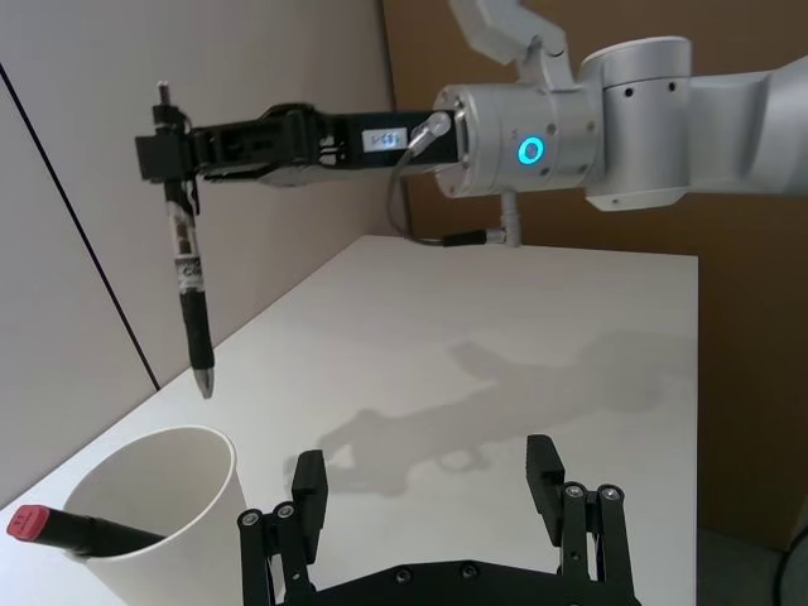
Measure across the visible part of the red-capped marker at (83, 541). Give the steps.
True span ≈ 1.9 cm
Endpoints: (80, 558), (89, 516)
Apparent span = √((89 − 80)² + (558 − 516)²) = 43 px
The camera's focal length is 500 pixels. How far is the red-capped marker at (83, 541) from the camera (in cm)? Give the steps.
Distance from the camera = focal length × true span / apparent span = 500 × 1.9 / 43 = 22.1 cm
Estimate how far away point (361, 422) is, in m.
0.450
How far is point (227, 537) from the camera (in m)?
0.260
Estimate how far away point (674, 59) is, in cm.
25.4
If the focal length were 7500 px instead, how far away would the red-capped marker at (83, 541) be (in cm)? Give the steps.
Distance from the camera = focal length × true span / apparent span = 7500 × 1.9 / 43 = 331.4 cm
